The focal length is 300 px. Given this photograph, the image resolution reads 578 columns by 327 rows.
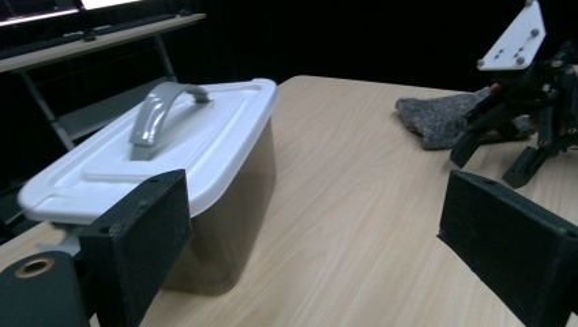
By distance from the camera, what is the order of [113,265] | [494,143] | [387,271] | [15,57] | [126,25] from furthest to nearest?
[126,25]
[15,57]
[494,143]
[387,271]
[113,265]

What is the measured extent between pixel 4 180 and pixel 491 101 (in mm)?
2401

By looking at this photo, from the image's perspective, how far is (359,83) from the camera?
0.668 meters

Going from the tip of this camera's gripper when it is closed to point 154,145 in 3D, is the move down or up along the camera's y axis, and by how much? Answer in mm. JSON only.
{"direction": "up", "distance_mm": 23}

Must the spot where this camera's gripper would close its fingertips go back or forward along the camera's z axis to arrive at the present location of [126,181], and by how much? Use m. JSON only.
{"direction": "forward", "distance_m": 0.113}

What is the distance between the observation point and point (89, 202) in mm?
209

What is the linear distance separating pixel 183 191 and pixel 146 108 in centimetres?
19.4

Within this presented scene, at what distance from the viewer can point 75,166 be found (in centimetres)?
25.1

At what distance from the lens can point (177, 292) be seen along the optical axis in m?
0.289

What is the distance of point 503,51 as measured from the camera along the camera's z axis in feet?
1.020

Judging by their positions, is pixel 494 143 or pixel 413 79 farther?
pixel 413 79

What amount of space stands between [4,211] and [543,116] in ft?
7.594

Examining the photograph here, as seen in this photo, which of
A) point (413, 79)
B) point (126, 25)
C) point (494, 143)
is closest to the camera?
point (494, 143)

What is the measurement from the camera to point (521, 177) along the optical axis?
288mm

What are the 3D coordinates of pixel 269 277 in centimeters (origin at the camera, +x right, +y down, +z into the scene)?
(-1.9, 11.1, 28.9)

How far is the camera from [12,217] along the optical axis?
1591mm

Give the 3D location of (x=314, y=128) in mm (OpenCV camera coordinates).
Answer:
(44, -62, 522)

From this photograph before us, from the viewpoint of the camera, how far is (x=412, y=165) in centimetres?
40.1

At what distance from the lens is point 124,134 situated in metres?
0.294

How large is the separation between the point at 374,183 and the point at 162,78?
2.127 meters

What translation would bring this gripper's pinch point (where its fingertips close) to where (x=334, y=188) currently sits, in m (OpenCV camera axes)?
(0.049, 0.025, 0.269)

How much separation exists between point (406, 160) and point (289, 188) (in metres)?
0.169

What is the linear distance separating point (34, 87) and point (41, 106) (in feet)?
0.329

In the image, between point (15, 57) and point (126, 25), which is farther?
point (126, 25)

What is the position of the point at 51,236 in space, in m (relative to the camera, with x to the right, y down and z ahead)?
(-0.312, 0.096, 0.385)

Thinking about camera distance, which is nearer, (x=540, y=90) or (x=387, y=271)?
(x=387, y=271)

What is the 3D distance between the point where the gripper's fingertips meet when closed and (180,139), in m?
0.187
